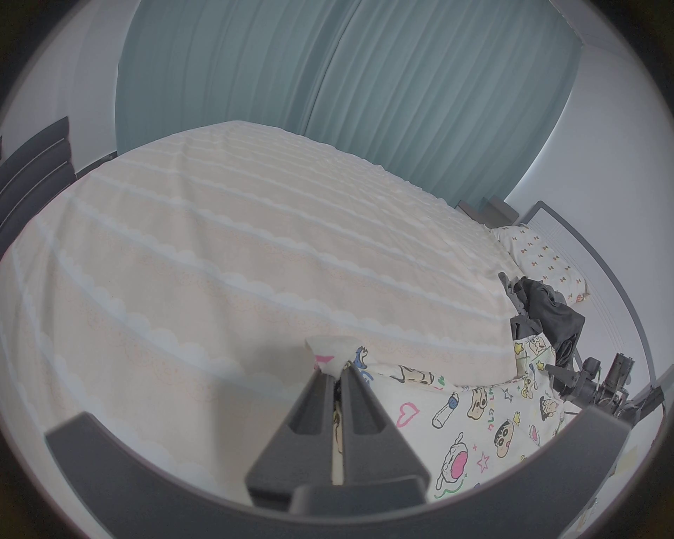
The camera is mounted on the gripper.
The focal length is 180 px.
The spot at (361, 259): more than 600 mm from the lens or not? Write 1 for yes and 0 for no.

0

Next: the spot at (407, 141) or the spot at (255, 280), which is closer to the camera?

spot at (255, 280)

closer to camera: the spot at (440, 358) or the spot at (478, 137)?

spot at (440, 358)

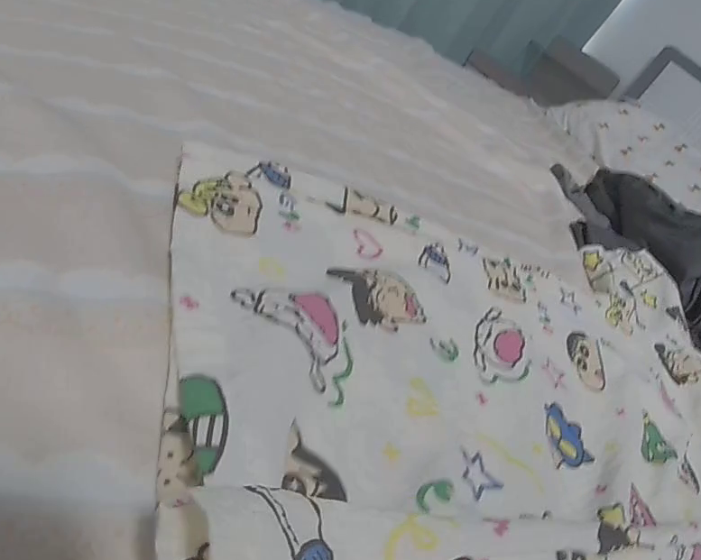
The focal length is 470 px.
The spot at (121, 322): more than 80 mm from the lens or not? Write 1 for yes and 0 for no.

1

Next: the spot at (398, 92) or the spot at (301, 357), which is closer to the camera?

spot at (301, 357)

closer to camera: the spot at (5, 521) or the spot at (131, 242)?

spot at (5, 521)

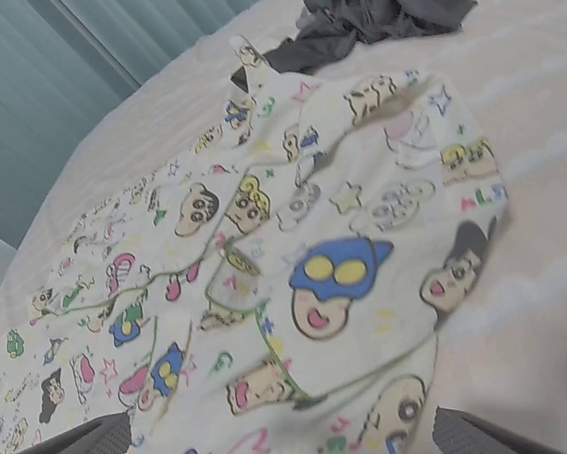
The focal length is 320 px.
The spot at (266, 12): more than 2000 mm from the lens or not? Write 1 for yes and 0 for no.

0

Next: the spot at (109, 429) or the spot at (226, 366), which is closer to the camera?

spot at (109, 429)

closer to camera: the spot at (425, 36) or the spot at (373, 278)?

spot at (373, 278)

